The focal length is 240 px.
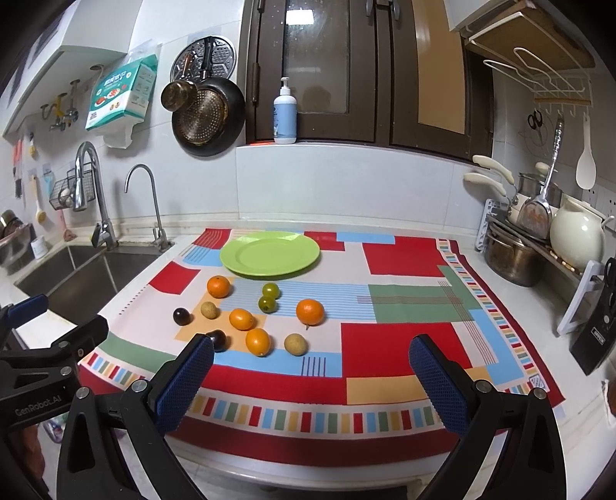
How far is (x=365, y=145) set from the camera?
56.2 cm

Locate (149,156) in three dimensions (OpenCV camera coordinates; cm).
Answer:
(-50.3, -33.6, 55.6)

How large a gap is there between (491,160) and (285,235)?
0.577 metres

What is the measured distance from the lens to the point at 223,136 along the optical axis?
0.501 meters

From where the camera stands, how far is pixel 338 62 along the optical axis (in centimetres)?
48.3

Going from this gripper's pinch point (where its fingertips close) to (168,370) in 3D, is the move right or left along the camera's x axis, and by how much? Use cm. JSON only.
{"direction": "left", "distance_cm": 5.6}

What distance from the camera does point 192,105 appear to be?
1.469 ft

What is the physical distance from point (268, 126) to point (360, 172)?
0.949 feet

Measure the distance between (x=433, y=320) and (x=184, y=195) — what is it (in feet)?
2.325

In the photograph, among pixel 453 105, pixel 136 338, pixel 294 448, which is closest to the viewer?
pixel 294 448

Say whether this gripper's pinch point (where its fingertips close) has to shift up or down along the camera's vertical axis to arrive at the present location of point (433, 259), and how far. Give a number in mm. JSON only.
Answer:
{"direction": "up", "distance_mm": 49}

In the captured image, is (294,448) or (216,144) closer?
(294,448)

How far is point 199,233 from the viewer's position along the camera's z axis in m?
0.653

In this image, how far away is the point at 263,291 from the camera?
1.260 ft

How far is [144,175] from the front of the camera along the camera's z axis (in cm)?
58.6

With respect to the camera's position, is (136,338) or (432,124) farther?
(432,124)

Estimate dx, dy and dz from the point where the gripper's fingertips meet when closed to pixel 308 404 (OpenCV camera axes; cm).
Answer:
(-0.4, 11.5, 9.5)

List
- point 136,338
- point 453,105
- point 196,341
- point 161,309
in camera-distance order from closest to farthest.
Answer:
point 196,341 → point 136,338 → point 161,309 → point 453,105

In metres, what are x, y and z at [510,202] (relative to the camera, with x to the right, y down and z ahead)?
(0.528, -0.164, 0.448)

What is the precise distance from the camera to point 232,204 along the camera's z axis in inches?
24.60

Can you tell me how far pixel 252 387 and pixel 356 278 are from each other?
289mm

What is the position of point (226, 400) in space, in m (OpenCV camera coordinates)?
(-0.095, 0.151, 0.220)

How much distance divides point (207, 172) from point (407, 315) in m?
0.605

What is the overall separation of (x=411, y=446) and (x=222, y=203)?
0.677 meters

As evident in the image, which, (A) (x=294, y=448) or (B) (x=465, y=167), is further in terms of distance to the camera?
(B) (x=465, y=167)

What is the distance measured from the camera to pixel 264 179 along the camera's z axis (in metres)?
0.585

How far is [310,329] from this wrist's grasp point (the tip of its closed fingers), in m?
0.211
